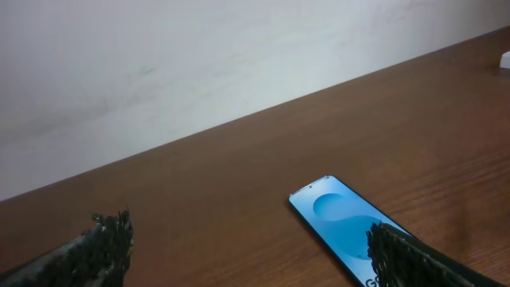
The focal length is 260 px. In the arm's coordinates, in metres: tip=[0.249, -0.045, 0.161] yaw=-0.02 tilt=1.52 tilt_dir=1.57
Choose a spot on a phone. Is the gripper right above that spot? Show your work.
Phone: pixel (335, 210)
Where the gripper would land: below the picture
Gap right in the picture ≈ 0.055 m
Gap up in the picture ≈ 0.165 m
Picture right, in the arm's axes = (cos(yaw), sin(yaw)) = (cos(-0.02), sin(-0.02)) = (1.000, -0.020)
Picture up, in the arm's axes = (-sin(yaw), cos(yaw)) = (0.020, 1.000)
Move = gap right × picture right + gap up × picture up = 0.055 × (1.000, -0.020) + 0.165 × (0.020, 1.000) = (0.058, 0.164) m
New position = tip + move = (0.249, -0.045) + (0.058, 0.164) = (0.307, 0.119) m
Distance to move = √(0.058² + 0.164²) = 0.174 m
Lined up (within 0.02 m)? 0.174 ≥ 0.02, so no
